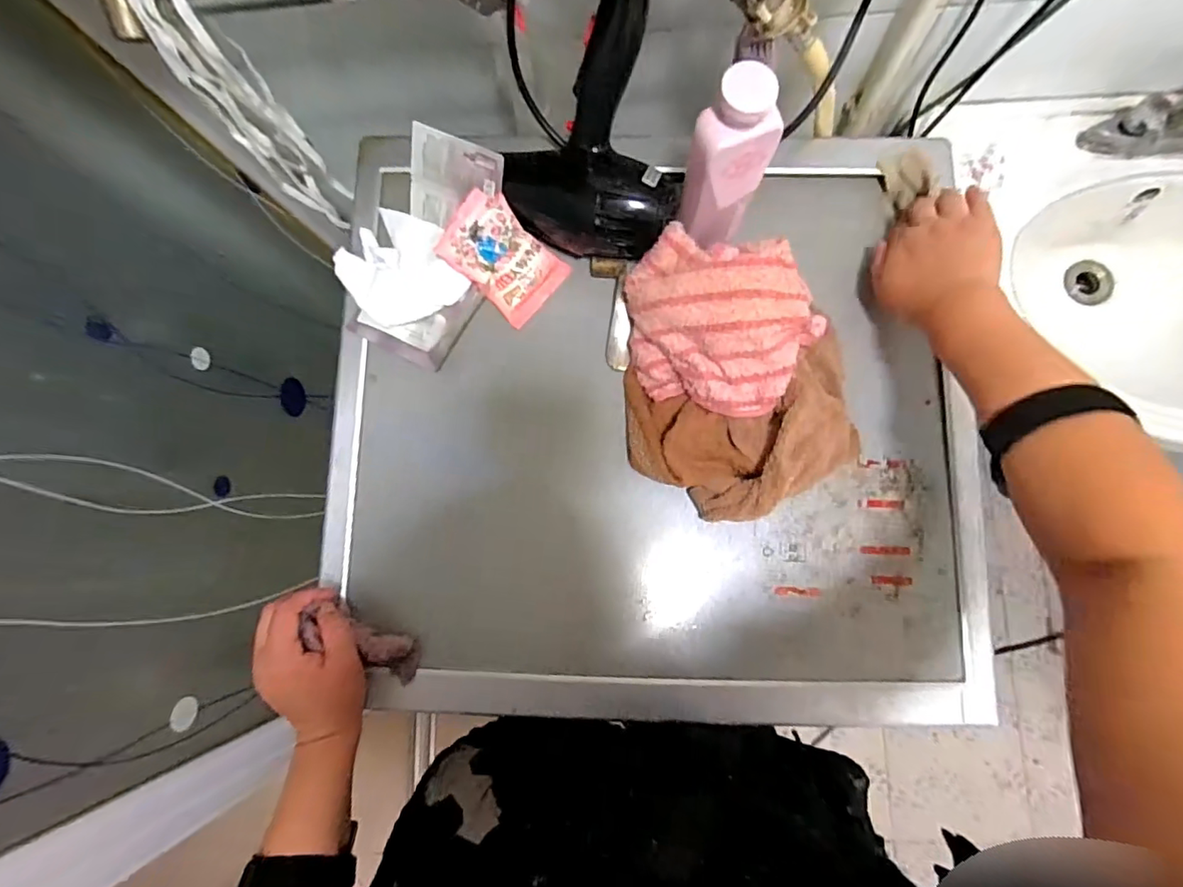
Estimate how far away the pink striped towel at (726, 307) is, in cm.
46.1
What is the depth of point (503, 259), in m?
0.494
